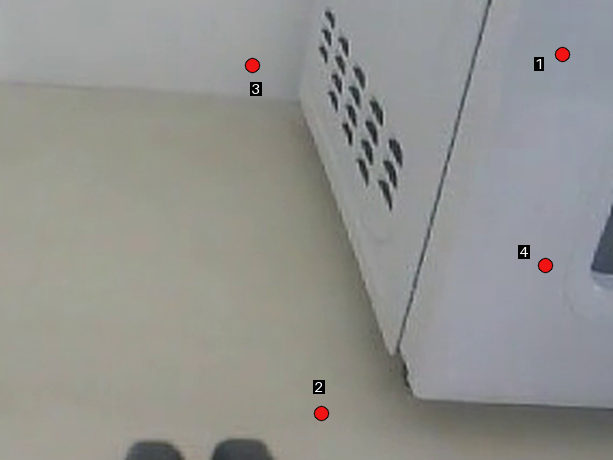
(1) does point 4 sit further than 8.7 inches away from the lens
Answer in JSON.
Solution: {"answer": true}
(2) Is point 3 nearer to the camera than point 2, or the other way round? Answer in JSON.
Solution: {"answer": "point 2"}
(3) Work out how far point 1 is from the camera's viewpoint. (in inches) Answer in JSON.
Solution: {"answer_in": 13.8}
